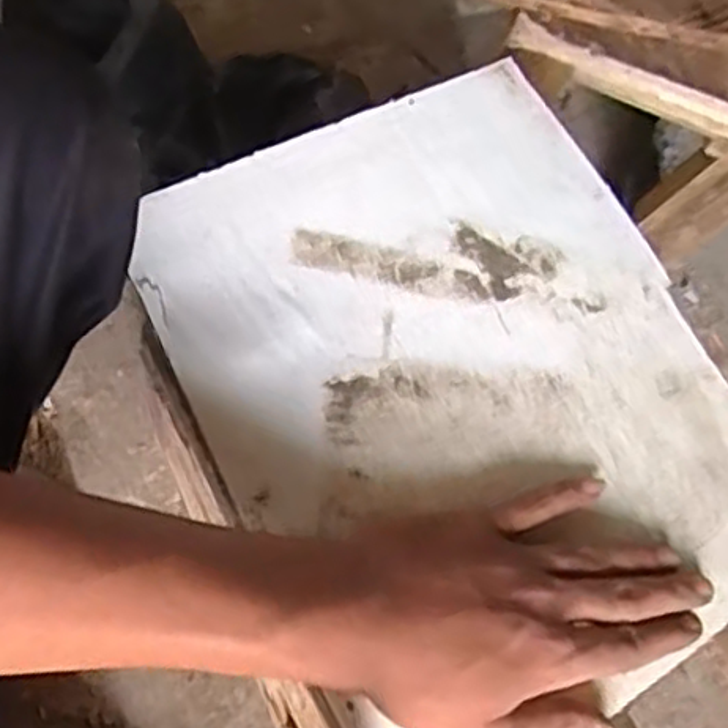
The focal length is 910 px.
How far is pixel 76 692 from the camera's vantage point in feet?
2.140

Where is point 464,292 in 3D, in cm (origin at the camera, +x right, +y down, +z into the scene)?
(5.1, -3.8, 48.5)

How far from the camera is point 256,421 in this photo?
43.9 cm

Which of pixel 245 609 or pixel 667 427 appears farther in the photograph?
pixel 667 427

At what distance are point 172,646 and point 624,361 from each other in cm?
27.7

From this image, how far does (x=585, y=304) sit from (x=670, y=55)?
235 millimetres

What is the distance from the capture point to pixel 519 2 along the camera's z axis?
0.602m

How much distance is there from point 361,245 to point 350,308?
3.6 centimetres

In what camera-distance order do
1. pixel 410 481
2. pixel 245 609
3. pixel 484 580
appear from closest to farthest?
pixel 245 609, pixel 484 580, pixel 410 481

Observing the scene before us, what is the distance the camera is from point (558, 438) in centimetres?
47.3

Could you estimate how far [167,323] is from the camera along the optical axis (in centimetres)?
44.0

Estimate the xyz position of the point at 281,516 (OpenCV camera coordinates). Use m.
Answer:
(-0.039, 0.068, 0.427)

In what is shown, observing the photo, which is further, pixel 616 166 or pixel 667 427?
pixel 616 166

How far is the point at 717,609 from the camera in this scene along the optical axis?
0.466 m

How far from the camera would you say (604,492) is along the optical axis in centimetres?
46.5

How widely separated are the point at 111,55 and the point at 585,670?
54.9cm

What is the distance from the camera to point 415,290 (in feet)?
1.567

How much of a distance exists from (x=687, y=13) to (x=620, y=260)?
0.219 meters

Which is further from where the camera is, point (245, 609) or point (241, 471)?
point (241, 471)

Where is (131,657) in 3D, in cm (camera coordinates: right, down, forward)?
(-8.2, 10.2, 32.9)

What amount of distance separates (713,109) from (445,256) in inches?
10.24

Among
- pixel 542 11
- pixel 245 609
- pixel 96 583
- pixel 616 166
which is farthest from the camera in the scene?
pixel 616 166

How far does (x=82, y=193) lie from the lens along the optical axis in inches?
13.92
